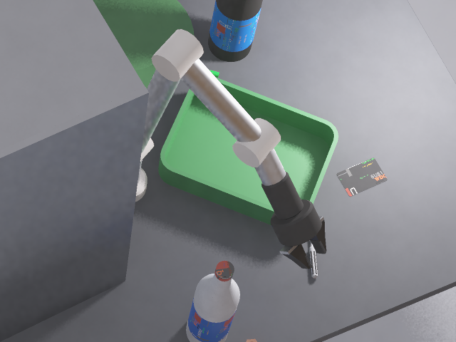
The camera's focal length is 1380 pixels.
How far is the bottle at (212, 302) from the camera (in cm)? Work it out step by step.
True size ~ 7.2 cm
Opposite edges: (194, 297), (235, 308)
Size in pixels = sqrt((235 - 194)**2 + (308 - 297)**2) = 42 px
Distance from the camera = focal length * true size / size in pixels = 1380 * 7.2 / 42 = 236.6 cm
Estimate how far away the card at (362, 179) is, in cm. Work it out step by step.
True size ~ 5.1 cm
Opposite edges: (356, 164), (366, 188)
Size in pixels = sqrt((366 - 356)**2 + (188 - 164)**2) = 26 px
Distance from the camera = focal length * true size / size in pixels = 1380 * 5.1 / 26 = 270.7 cm
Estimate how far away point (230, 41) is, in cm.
268.5
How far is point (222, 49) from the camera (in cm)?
271.9
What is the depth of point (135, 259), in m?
2.549
